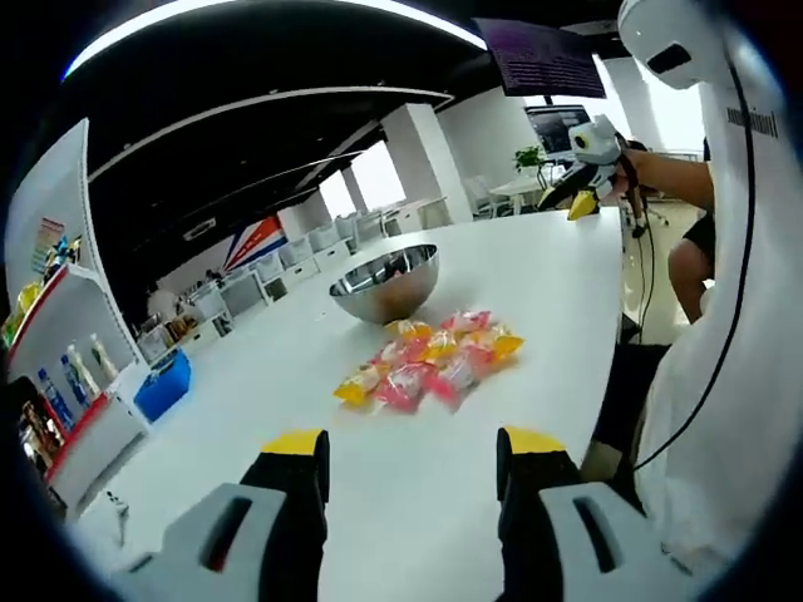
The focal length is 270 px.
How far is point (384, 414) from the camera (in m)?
0.261
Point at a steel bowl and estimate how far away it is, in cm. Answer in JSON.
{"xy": [383, 291], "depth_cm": 36.4}
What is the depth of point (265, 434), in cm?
28.3
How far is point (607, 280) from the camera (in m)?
0.310
